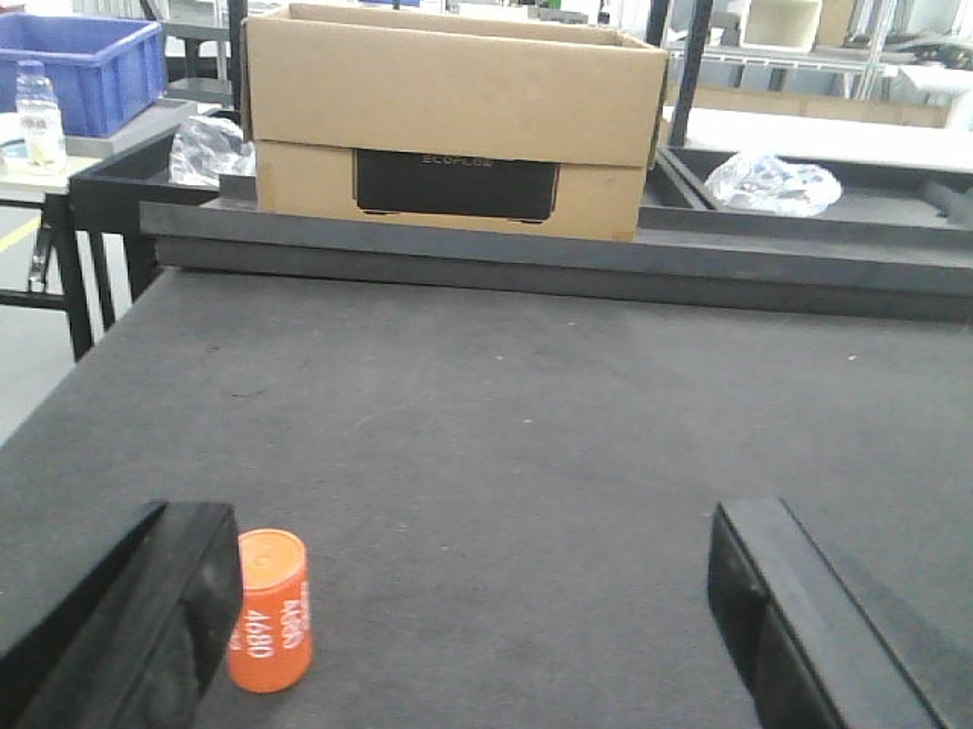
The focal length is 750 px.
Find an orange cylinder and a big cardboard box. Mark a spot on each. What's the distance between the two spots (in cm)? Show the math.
Orange cylinder: at (271, 646), depth ≈ 39.2 cm
Big cardboard box: at (393, 114), depth ≈ 83.3 cm
Offset across the image ≈ 40.4 cm
Depth offset = 83.3 − 39.2 = 44.1 cm
Straight-line distance = √(offset across the image² + depth offset²) = √(40.4² + 44.1²) = 59.8 cm
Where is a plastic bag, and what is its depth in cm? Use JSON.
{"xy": [754, 181], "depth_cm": 157.6}
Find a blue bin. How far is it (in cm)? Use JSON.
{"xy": [102, 61], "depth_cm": 137.1}
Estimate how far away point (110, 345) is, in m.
0.741
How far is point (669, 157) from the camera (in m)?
1.702
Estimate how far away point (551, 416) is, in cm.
67.9
